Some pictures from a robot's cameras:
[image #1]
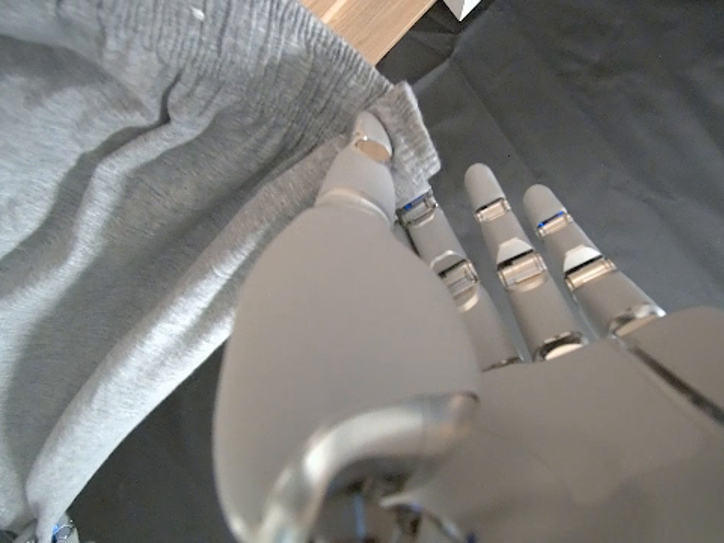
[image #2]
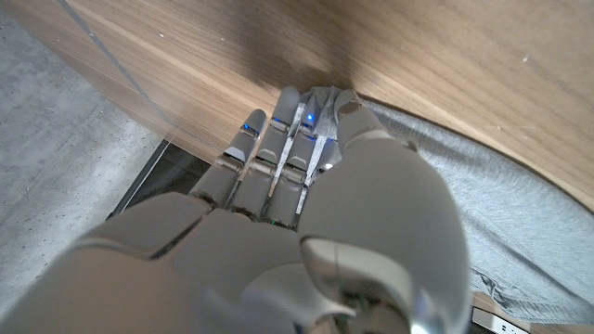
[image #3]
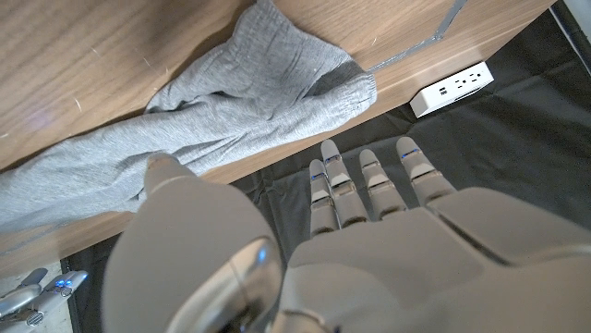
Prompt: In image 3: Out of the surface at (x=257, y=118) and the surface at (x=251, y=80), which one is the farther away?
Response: The surface at (x=257, y=118).

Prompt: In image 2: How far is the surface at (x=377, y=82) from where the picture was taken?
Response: Approx. 4.3 inches.

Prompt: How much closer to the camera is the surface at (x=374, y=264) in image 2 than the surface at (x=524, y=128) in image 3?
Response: 17.3 inches.

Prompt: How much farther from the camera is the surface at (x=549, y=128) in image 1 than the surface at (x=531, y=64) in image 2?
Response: 16.1 inches.

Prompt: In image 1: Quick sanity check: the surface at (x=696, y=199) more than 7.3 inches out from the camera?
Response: Yes.

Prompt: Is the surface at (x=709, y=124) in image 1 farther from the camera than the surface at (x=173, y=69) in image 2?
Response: Yes.

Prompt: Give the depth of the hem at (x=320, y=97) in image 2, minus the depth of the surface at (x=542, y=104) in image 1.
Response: -14.3 inches.

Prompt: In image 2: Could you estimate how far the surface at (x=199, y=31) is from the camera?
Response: Approx. 5.4 inches.

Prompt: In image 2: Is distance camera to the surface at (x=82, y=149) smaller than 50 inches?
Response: Yes.

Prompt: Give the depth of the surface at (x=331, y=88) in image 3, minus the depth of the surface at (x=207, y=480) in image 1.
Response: -15.9 inches.

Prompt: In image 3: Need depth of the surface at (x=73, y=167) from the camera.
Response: Approx. 7.9 inches.

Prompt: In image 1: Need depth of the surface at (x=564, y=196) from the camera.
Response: Approx. 19.2 inches.

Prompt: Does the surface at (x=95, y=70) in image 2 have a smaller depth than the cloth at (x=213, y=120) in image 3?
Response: No.

